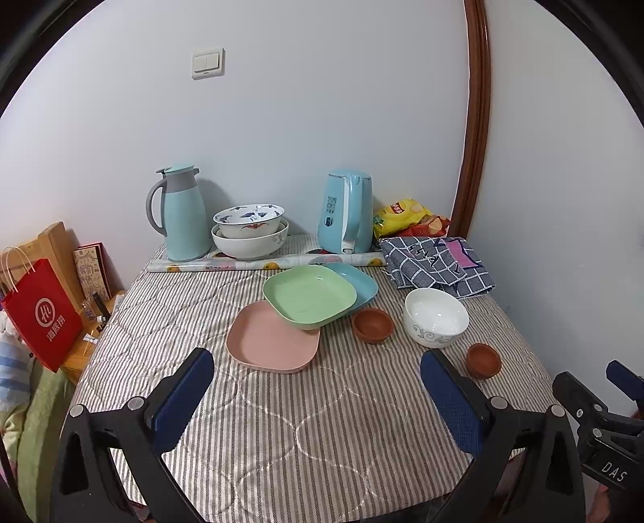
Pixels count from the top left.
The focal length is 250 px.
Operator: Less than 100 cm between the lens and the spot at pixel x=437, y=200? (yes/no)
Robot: Yes
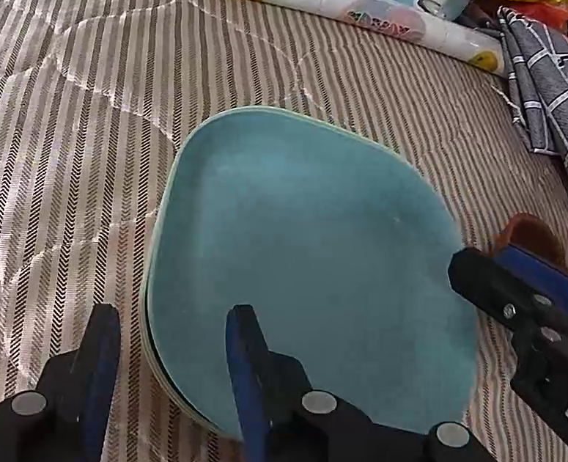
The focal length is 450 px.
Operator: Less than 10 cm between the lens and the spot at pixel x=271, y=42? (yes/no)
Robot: No
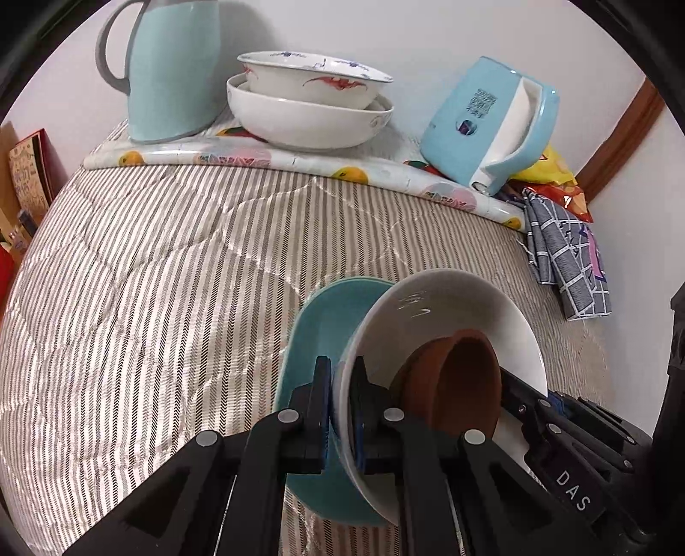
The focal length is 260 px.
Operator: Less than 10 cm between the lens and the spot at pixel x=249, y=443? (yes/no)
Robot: Yes
